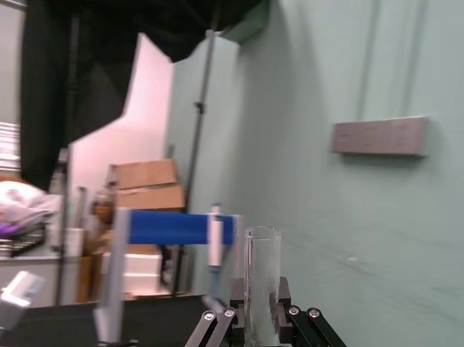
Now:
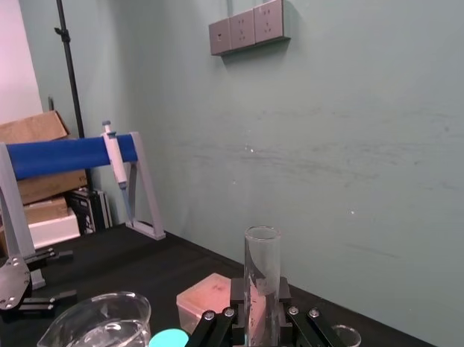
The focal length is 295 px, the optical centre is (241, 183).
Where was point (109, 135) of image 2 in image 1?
[215, 217]
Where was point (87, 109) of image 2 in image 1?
[199, 163]
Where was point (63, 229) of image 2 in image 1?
[146, 265]
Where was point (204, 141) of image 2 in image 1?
[301, 231]
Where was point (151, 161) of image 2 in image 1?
[241, 229]
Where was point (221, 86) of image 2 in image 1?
[334, 182]
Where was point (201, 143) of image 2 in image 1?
[297, 231]
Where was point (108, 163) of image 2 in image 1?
[206, 242]
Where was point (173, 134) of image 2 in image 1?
[270, 212]
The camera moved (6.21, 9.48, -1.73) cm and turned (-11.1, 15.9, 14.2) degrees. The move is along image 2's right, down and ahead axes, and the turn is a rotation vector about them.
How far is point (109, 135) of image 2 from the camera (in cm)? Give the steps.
Same point in image 1: (215, 217)
Lens distortion: small
Without the rotation = (215, 217) rotated by (11.1, -15.9, -14.2) degrees = (132, 176)
Parallax in y = 176 − 135 = 41 px
Pixels from centre = 176 − 183 = -7 px
Depth = (focal length × move down − pixels from centre × move ahead) ÷ parallax = (295 × 9.48 − (-7) × (-1.73)) ÷ 41 = (2796.6 − 12.11) ÷ 41 = 2784.49 ÷ 41 = 67.9 cm
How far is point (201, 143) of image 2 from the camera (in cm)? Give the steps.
Same point in image 1: (297, 231)
Lens distortion: small
Without the rotation = (297, 231) rotated by (11.1, -15.9, -14.2) degrees = (218, 169)
Parallax in y = 169 − 143 = 26 px
Pixels from centre = 169 − 183 = -14 px
Depth = (focal length × move down − pixels from centre × move ahead) ÷ parallax = (295 × 9.48 − (-14) × (-1.73)) ÷ 26 = (2796.6 − 24.22) ÷ 26 = 2772.38 ÷ 26 = 106.6 cm
